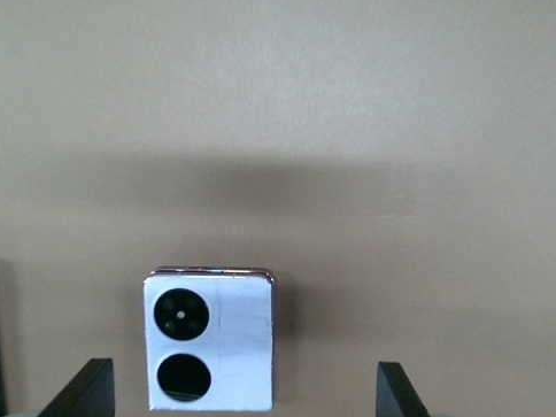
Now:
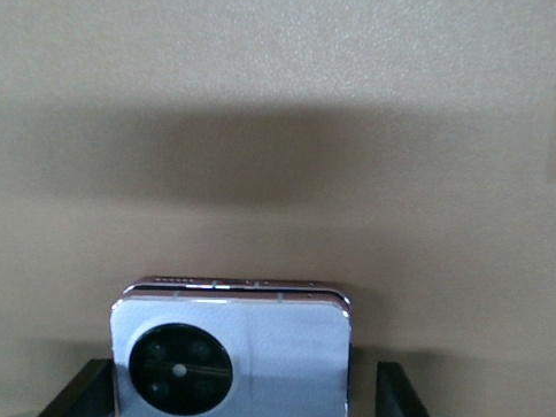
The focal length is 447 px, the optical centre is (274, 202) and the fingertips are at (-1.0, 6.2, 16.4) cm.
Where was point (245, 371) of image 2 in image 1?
[216, 315]
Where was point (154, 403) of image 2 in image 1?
[166, 334]
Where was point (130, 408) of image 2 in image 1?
[153, 337]
